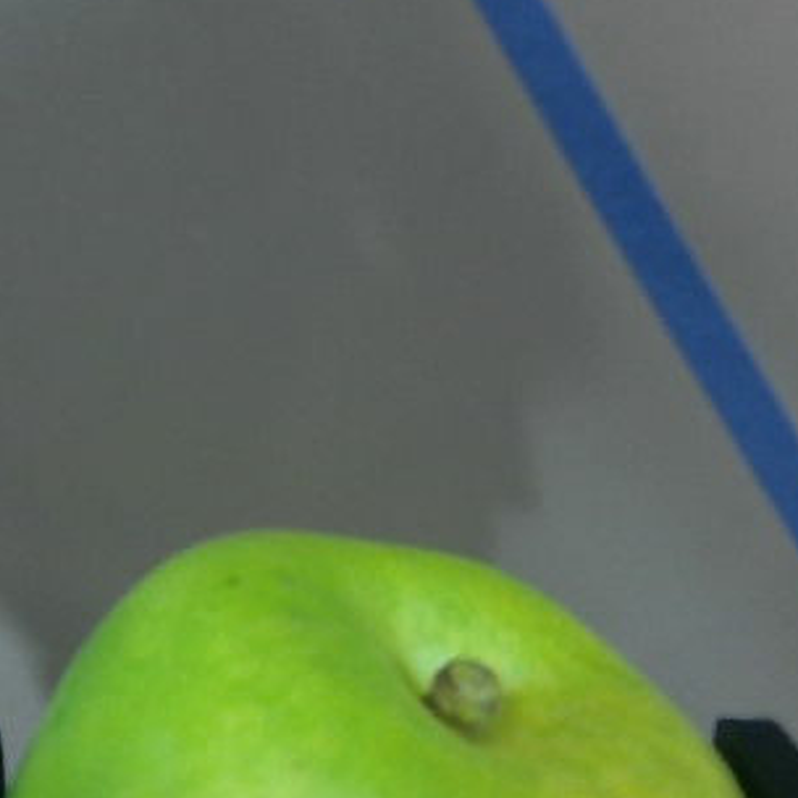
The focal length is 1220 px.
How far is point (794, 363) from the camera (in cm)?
19.9
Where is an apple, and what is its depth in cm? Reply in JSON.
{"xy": [316, 738], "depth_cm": 13.3}
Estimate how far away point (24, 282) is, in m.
0.19
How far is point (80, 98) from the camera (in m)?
0.18
